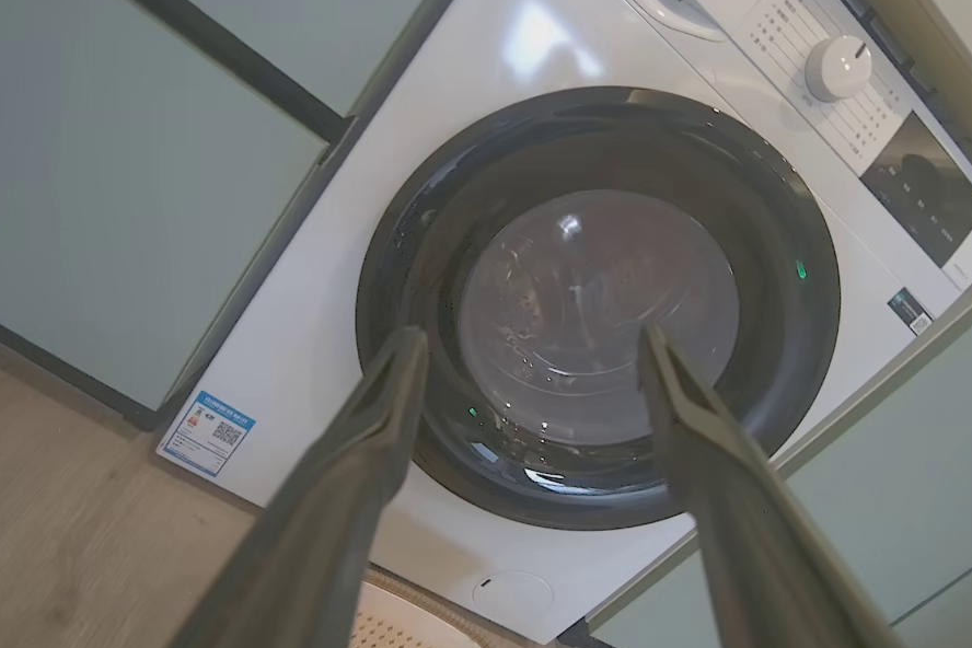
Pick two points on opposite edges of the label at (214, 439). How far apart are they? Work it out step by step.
True size ≈ 6.5 cm
Opposite edges: (184, 419), (233, 452)
Size in the image = sqrt((233 - 184)^2 + (452 - 419)^2) = 59 px
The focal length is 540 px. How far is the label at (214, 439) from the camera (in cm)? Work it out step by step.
Distance = focal length * true size / size in the image = 540 * 6.5 / 59 = 59.5 cm
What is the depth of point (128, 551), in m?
0.556
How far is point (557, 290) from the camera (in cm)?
57.0
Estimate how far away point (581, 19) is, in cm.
44.4
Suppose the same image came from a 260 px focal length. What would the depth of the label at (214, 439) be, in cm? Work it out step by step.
Distance = focal length * true size / size in the image = 260 * 6.5 / 59 = 28.6 cm
